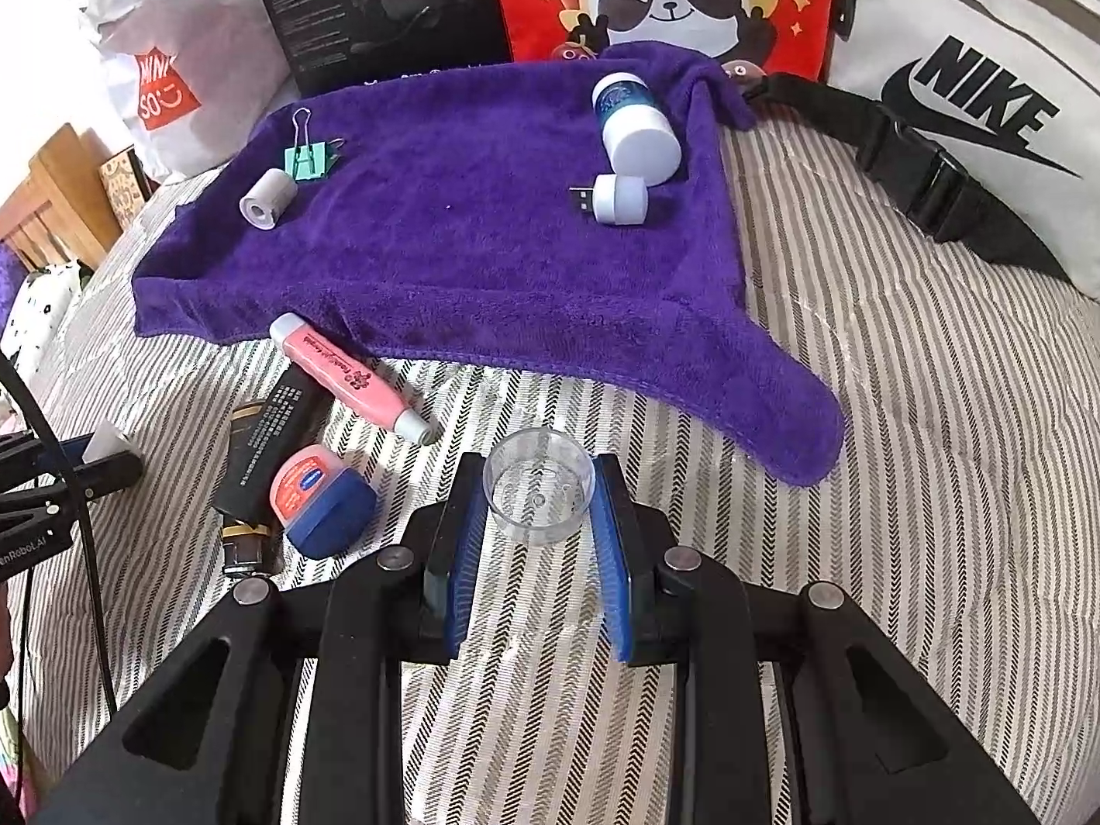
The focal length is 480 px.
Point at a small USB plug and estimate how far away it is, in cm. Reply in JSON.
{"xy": [619, 198], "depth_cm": 20.0}
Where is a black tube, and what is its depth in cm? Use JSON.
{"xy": [270, 440], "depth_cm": 16.3}
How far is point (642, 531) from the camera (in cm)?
8.7
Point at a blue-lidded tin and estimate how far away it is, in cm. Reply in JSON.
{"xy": [321, 502], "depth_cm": 14.2}
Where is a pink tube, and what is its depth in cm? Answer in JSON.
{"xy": [348, 374], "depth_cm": 17.5}
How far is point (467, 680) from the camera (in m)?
0.12
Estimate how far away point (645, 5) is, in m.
0.24
